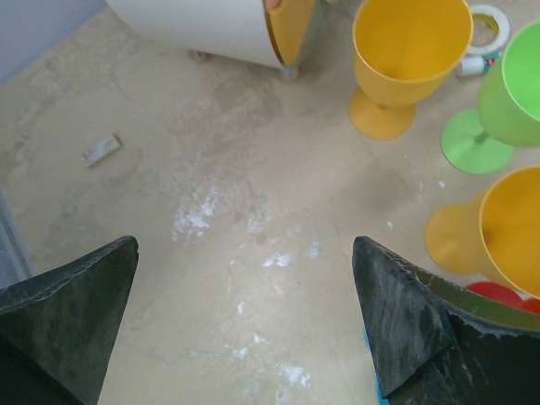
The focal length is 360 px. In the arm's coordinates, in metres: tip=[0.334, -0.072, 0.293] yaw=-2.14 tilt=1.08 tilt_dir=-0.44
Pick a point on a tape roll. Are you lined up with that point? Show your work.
Tape roll: pixel (486, 13)
Spot straight below the gripper: (310, 261)
Error right in the picture ≈ 0.213 m
Error up in the picture ≈ 0.273 m
Picture right, in the arm's axes = (cos(yaw), sin(yaw)) = (cos(-2.14), sin(-2.14)) = (-0.539, -0.842)
Picture up, in the arm's axes = (-sin(yaw), cos(yaw)) = (0.842, -0.539)
Move = error right × picture right + error up × picture up = 0.213 × (-0.539, -0.842) + 0.273 × (0.842, -0.539) = (0.115, -0.326) m
Goal = tip + move = (0.334, -0.072) + (0.115, -0.326) = (0.449, -0.398) m
Length of the move = √(0.115² + (-0.326)²) = 0.346 m
Lined up (within 0.02 m)? 0.346 ≥ 0.02, so no
